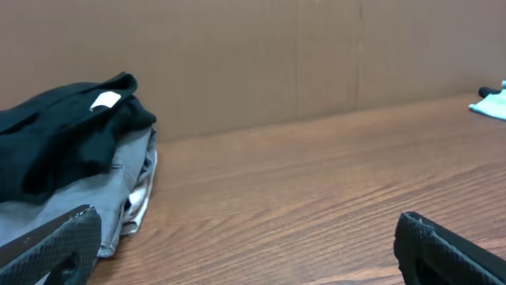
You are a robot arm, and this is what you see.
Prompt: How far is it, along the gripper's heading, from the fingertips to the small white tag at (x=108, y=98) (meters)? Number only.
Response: 0.281

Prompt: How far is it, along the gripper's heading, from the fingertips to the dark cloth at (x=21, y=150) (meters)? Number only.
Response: 0.196

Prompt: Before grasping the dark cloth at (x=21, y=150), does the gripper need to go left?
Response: Yes.

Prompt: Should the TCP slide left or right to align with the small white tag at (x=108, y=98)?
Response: left

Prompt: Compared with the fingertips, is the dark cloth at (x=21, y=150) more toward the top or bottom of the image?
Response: Top.

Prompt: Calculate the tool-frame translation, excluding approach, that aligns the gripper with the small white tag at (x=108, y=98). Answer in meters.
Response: left 0.176; down 0.080

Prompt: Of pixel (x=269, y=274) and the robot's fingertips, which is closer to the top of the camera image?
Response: The robot's fingertips.

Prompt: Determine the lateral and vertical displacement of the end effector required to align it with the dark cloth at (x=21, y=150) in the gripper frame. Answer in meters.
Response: left 0.236; down 0.102

